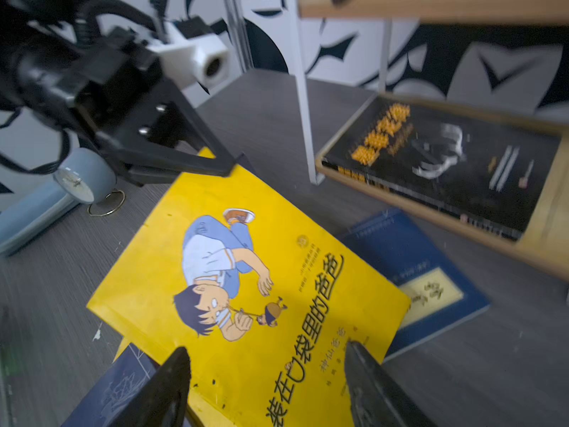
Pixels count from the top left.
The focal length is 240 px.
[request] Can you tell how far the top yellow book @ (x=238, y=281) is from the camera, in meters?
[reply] 0.169m
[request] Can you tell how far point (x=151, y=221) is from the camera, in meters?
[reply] 0.165m
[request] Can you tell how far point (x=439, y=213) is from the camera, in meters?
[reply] 0.255m
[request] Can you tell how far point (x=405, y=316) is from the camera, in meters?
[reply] 0.228m
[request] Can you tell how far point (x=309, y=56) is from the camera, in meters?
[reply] 0.604m
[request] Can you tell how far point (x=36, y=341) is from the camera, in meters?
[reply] 0.288m
